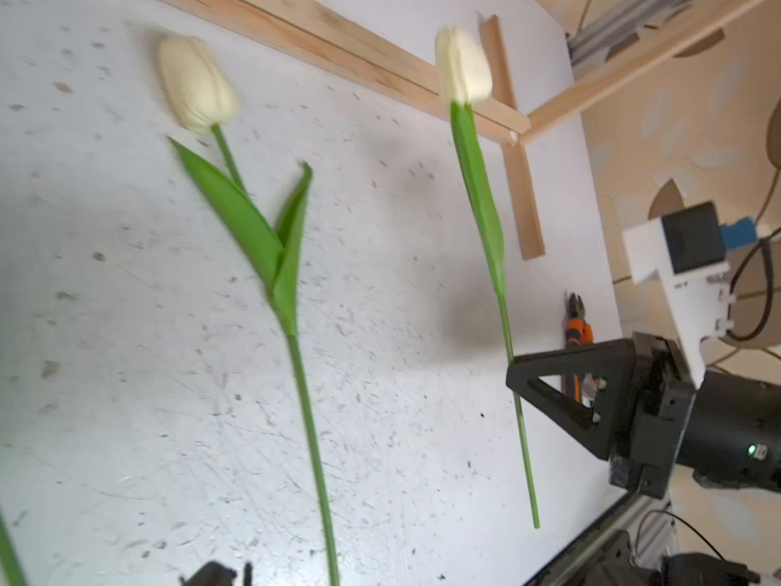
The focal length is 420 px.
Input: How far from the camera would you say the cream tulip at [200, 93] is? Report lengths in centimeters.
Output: Maybe 23.0 centimeters.
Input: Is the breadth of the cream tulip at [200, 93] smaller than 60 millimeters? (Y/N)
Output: Y
